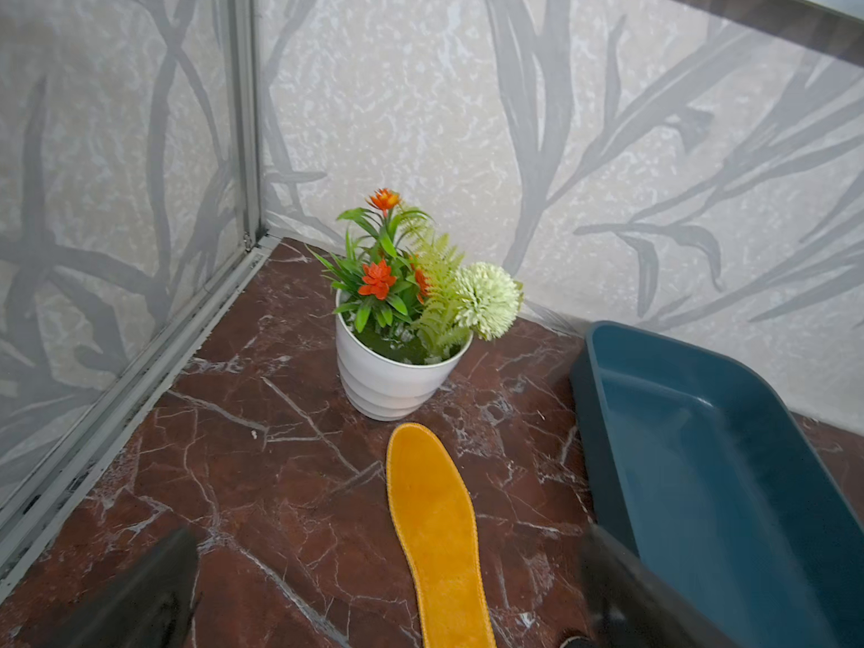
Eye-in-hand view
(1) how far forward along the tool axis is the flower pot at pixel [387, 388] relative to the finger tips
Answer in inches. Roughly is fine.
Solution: About 8 inches.
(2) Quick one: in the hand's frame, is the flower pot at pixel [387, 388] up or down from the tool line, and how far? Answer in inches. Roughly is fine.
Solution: 4 inches down.
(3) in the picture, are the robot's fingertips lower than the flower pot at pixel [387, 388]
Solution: Yep.
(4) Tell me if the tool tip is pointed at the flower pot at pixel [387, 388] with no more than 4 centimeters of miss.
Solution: Nope.
